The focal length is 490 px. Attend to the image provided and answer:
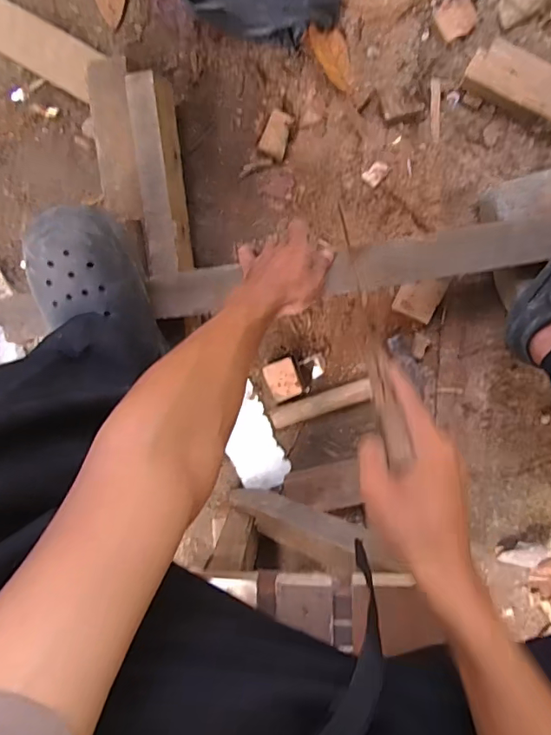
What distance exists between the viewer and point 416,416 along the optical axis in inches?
14.46

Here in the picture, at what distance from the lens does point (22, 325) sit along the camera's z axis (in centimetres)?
60.6

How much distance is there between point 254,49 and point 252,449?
0.560 metres

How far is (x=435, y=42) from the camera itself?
2.097ft

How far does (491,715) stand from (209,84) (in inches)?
28.62

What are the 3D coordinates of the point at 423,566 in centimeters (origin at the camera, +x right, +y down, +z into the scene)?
(9.7, 13.0, 32.4)

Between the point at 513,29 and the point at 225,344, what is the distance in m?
0.610

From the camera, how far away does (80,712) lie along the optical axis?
0.205 meters

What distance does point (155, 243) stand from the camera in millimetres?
625

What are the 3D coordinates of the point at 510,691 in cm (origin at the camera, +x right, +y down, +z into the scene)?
(13.9, 19.0, 29.4)

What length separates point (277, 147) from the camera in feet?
2.172

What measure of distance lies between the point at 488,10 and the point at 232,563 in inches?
30.58

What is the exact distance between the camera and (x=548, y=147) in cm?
64.4

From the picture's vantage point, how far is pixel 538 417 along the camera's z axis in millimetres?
702

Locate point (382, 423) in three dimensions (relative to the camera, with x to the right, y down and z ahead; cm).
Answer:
(8.4, 4.3, 38.2)

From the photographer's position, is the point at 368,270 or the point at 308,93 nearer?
the point at 368,270

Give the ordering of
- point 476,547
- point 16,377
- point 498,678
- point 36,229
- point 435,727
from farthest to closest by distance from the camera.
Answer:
point 476,547, point 36,229, point 16,377, point 435,727, point 498,678

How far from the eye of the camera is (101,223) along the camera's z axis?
48.9cm

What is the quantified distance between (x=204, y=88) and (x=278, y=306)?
0.383 metres

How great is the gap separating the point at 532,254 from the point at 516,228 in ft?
0.120

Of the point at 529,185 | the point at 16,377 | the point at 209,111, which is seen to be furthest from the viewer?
the point at 209,111

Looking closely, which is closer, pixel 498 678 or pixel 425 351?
pixel 498 678

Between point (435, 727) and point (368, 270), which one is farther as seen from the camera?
point (368, 270)
